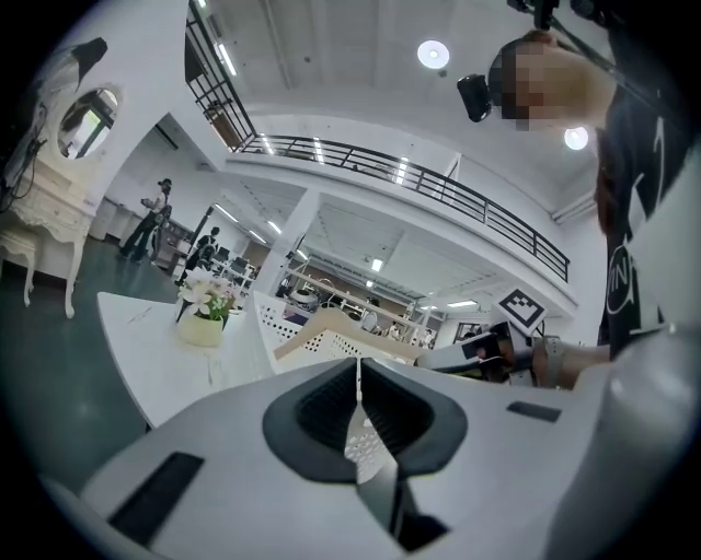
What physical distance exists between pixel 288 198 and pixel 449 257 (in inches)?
130.39

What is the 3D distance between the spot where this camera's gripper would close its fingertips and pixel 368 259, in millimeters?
4236

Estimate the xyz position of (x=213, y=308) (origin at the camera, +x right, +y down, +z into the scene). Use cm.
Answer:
(-35.7, 7.8, 34.8)

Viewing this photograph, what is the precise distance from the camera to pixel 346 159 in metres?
2.612

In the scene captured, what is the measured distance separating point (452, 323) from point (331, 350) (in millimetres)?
6835

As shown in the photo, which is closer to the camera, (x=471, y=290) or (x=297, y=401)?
(x=297, y=401)

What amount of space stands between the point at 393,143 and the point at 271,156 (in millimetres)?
2818

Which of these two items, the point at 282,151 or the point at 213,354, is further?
the point at 282,151

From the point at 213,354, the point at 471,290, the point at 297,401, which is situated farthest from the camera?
the point at 471,290

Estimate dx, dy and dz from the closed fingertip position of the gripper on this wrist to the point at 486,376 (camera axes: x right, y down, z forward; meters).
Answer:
(0.162, 0.071, 0.047)

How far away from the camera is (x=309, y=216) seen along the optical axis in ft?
7.258

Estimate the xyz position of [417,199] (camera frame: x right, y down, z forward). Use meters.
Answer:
(0.905, -1.102, 2.078)

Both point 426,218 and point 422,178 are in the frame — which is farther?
point 422,178

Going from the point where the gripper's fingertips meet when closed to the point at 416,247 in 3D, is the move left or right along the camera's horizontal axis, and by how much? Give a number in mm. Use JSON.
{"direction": "right", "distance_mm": 1208}

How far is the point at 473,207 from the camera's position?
238.9 centimetres

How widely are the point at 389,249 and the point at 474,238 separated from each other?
6.288 ft

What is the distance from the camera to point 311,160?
2703mm

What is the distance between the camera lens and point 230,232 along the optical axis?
4883mm

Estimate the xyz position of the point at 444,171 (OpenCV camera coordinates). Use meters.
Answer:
(2.292, -2.704, 3.401)

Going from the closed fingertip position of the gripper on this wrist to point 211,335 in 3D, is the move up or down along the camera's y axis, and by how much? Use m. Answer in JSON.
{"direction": "down", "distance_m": 0.100}

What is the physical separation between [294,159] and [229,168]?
60.58 inches

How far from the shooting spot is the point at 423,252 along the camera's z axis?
3.019m

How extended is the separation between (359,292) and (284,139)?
4.801 metres

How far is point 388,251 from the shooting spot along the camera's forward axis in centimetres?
377.4

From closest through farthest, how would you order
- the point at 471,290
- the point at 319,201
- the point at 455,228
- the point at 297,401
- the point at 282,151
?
the point at 297,401 → the point at 455,228 → the point at 319,201 → the point at 282,151 → the point at 471,290

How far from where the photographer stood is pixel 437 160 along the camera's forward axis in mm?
3212

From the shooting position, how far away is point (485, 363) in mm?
157
